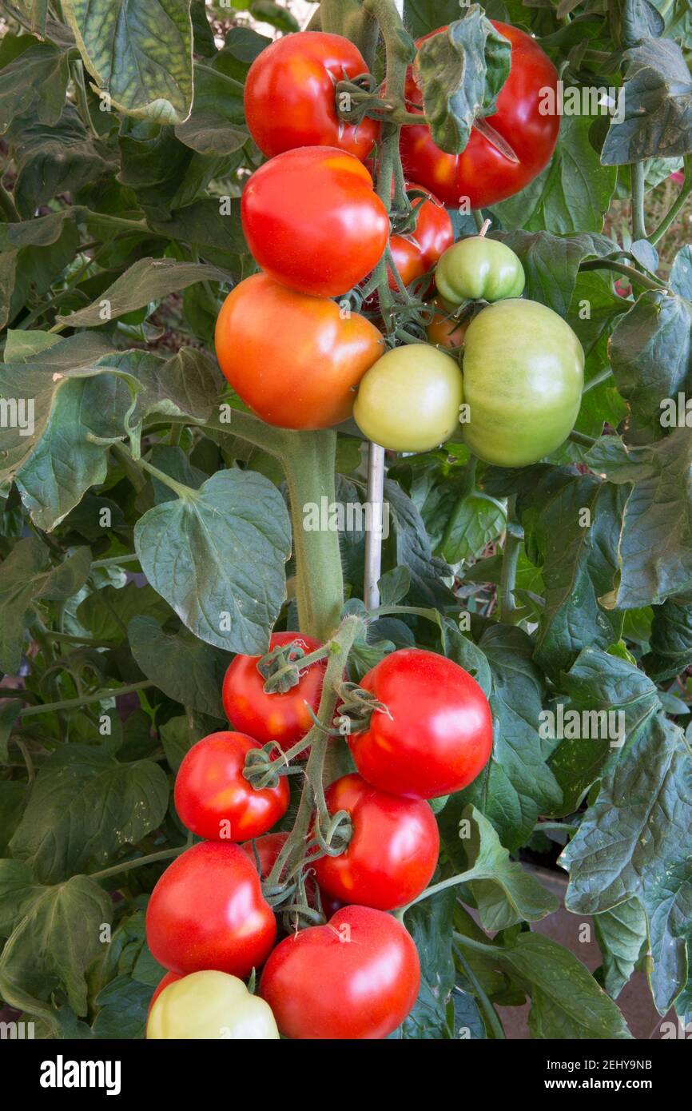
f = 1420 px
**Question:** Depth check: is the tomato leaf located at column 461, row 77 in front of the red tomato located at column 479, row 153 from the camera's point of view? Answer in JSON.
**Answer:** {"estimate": true}

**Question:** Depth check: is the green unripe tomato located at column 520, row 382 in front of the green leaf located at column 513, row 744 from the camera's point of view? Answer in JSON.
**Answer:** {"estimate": true}

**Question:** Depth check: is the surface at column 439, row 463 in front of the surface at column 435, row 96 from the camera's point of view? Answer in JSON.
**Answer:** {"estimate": false}

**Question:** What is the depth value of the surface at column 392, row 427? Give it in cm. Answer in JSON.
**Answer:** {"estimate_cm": 59.6}

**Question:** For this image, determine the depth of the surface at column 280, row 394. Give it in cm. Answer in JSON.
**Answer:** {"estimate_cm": 60.8}

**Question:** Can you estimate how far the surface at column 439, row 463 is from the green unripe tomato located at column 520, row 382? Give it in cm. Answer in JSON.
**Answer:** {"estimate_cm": 32.4}

